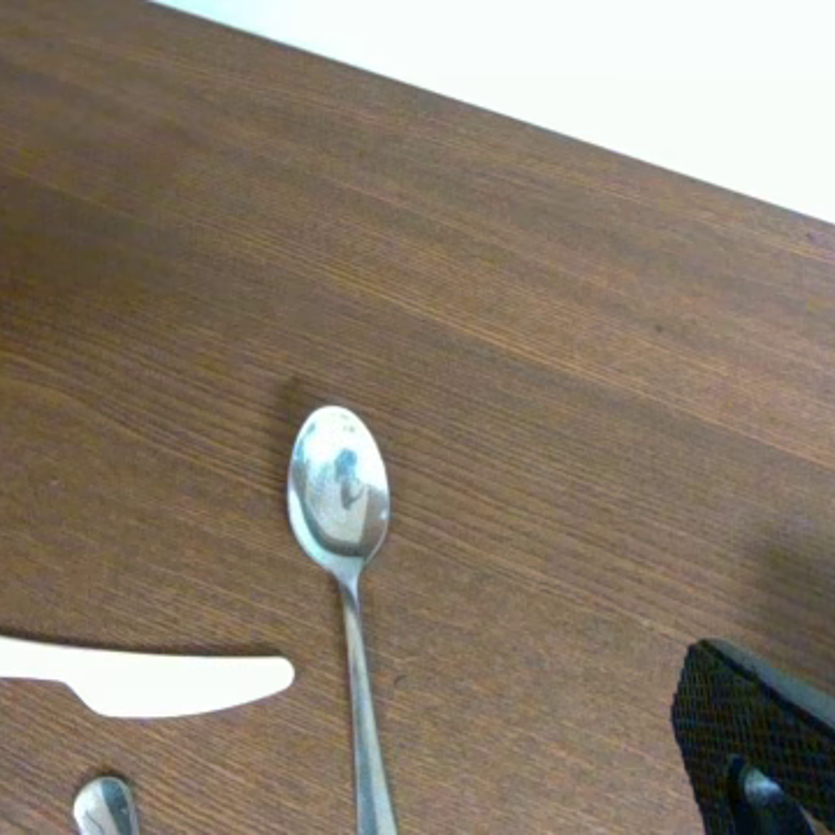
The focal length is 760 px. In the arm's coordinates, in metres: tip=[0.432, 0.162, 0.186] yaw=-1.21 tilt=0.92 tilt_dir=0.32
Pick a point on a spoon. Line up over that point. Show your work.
Spoon: at (337, 472)
Where the gripper would land: (293, 758)
Gap right in the picture ≈ 0.014 m
Gap up in the picture ≈ 0.103 m
Picture right, in the arm's axes = (cos(yaw), sin(yaw)) = (cos(-1.21), sin(-1.21)) = (0.353, -0.936)
Picture up, in the arm's axes = (-sin(yaw), cos(yaw)) = (0.936, 0.353)
Move = gap right · picture right + gap up · picture up = 0.014 · (0.353, -0.936) + 0.103 · (0.936, 0.353) = (0.101, 0.023) m
Goal = tip + move = (0.432, 0.162) + (0.101, 0.023) = (0.533, 0.185) m
Distance to move = √(0.101² + 0.023²) = 0.104 m
Lined up to begin with (within 0.02 m)? 0.104 ≥ 0.02, so no
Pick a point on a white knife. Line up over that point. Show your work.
White knife: at (135, 685)
Where the gripper would land: (293, 758)
Gap right in the picture ≈ -0.059 m
Gap up in the picture ≈ 0.024 m
Picture right, in the arm's axes = (cos(yaw), sin(yaw)) = (cos(-1.21), sin(-1.21)) = (0.353, -0.936)
Picture up, in the arm's axes = (-sin(yaw), cos(yaw)) = (0.936, 0.353)
Move = gap right · picture right + gap up · picture up = -0.059 · (0.353, -0.936) + 0.024 · (0.936, 0.353) = (0.002, 0.064) m
Goal = tip + move = (0.432, 0.162) + (0.002, 0.064) = (0.434, 0.226) m
Distance to move = √(0.002² + 0.064²) = 0.064 m
Lined up to begin with (within 0.02 m)? 0.064 ≥ 0.02, so no
